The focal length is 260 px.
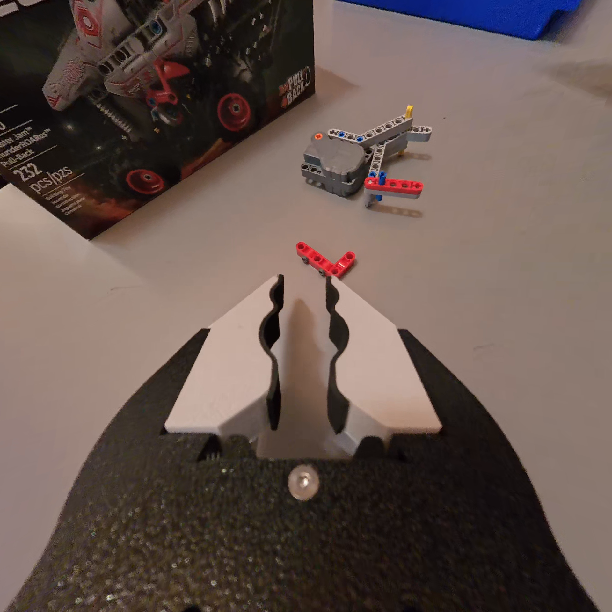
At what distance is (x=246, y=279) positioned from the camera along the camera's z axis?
187 mm

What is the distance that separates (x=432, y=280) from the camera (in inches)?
6.93

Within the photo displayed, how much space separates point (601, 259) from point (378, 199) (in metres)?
0.15

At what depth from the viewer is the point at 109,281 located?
7.63 inches

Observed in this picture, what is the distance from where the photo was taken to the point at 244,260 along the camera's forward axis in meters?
0.19

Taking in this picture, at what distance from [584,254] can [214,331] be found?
24.2 centimetres

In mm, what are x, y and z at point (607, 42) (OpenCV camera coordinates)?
(317, -277, 270)

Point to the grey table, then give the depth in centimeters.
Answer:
(496,298), 16.8 centimeters

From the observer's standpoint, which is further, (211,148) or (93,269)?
(211,148)

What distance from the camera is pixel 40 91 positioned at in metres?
0.14

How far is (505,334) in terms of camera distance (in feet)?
0.52

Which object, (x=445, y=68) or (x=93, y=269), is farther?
(x=445, y=68)

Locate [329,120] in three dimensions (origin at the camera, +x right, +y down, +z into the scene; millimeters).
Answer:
(23, -182, 252)

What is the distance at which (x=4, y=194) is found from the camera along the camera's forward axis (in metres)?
0.24

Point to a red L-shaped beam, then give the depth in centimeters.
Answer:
(324,263), 18.1 centimeters

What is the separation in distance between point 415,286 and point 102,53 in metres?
0.24

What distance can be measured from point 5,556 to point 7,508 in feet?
0.07

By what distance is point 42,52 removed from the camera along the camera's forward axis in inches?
5.31

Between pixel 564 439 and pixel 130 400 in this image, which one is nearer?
pixel 130 400
